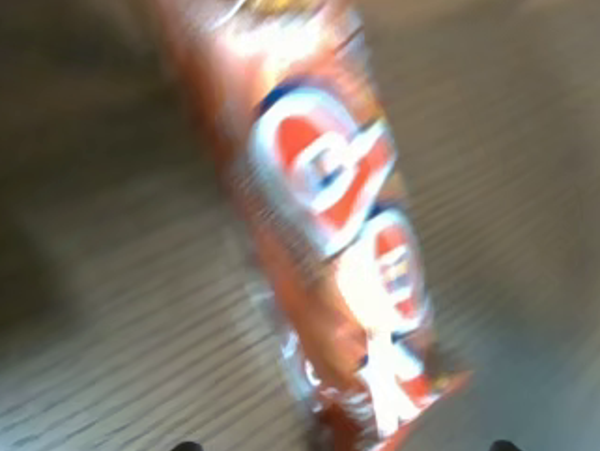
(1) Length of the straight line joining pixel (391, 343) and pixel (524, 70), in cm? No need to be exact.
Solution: About 13 cm.
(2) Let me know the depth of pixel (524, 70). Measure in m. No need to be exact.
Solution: About 0.22 m.
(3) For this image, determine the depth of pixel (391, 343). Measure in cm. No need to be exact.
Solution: About 14 cm.
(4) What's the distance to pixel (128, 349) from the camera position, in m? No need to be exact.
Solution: About 0.13 m.
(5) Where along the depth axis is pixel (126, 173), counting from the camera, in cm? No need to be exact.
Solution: About 12 cm.
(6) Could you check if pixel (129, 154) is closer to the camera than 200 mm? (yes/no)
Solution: Yes.
